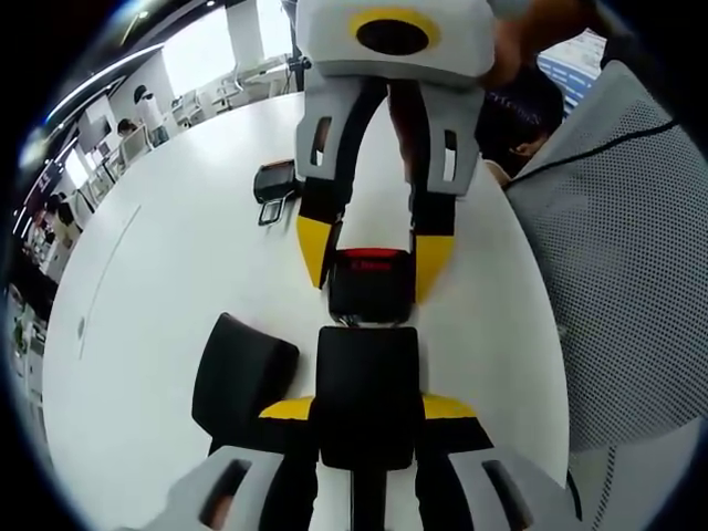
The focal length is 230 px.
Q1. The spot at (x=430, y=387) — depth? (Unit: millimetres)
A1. 136

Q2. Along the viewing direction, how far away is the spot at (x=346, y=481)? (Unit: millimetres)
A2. 107

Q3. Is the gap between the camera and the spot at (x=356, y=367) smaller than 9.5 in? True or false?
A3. true

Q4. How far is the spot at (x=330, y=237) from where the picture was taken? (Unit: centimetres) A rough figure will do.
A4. 14

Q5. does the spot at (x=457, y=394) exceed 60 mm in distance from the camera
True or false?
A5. true

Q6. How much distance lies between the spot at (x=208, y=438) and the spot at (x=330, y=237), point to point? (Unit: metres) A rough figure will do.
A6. 0.17

